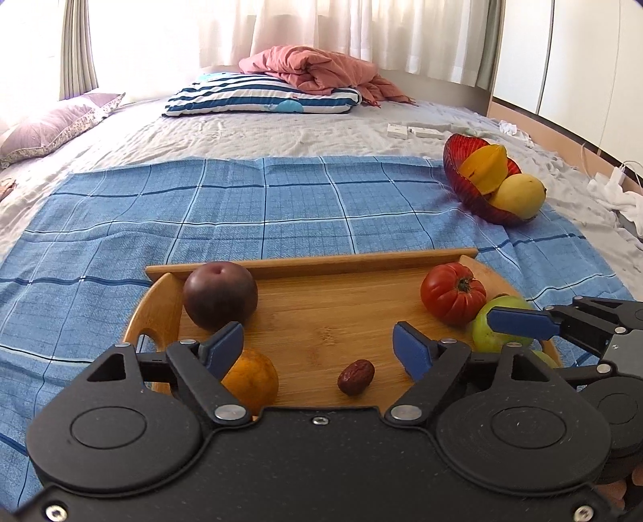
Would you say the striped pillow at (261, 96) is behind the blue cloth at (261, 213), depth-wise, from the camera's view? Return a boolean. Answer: True
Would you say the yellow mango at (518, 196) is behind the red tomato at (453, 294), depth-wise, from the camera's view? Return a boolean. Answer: True
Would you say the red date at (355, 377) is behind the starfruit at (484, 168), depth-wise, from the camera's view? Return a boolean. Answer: False
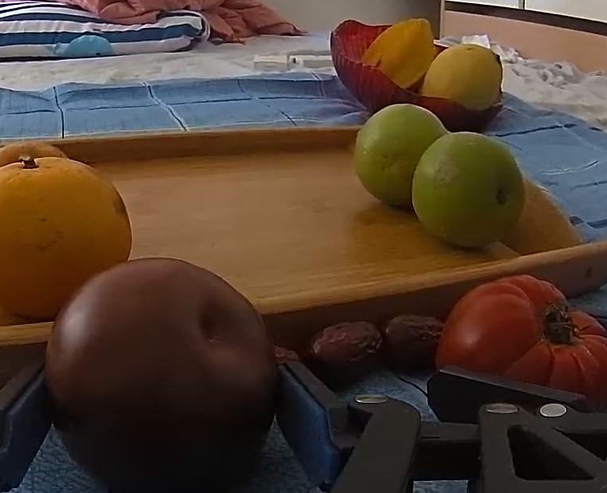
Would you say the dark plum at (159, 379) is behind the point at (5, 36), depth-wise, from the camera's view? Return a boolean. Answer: False
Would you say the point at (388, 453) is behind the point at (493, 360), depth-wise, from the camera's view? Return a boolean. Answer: False
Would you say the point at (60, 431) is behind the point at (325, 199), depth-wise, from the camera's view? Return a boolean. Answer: False
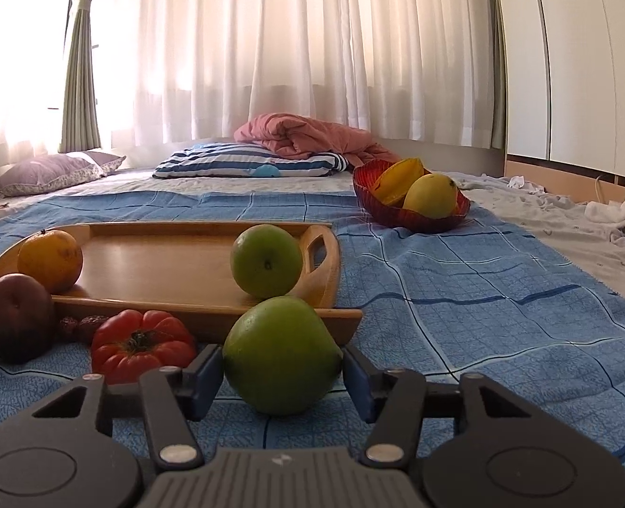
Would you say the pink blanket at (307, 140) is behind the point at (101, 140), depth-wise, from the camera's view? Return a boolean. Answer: False
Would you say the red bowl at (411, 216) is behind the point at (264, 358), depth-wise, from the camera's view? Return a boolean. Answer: True
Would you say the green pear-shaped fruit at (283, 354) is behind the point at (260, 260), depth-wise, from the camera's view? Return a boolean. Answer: False
